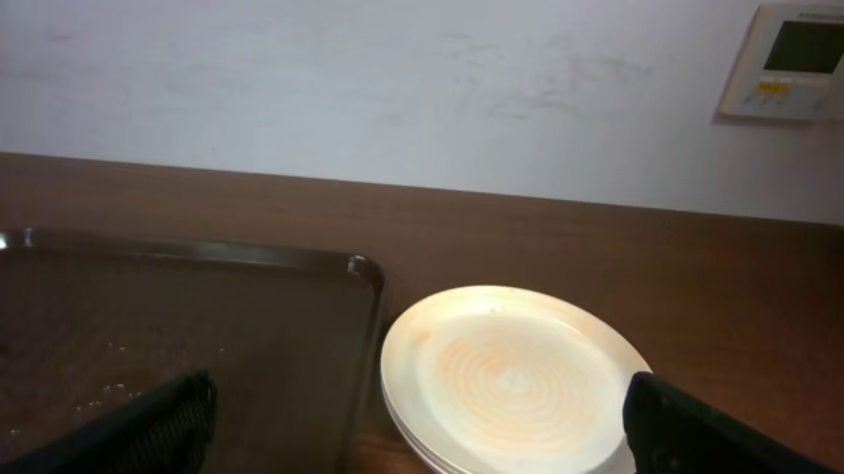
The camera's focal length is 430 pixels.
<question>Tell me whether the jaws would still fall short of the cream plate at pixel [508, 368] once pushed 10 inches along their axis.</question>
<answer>No</answer>
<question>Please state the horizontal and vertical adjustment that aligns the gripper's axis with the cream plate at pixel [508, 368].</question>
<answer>It's 0.068 meters right and 0.157 meters down.</answer>
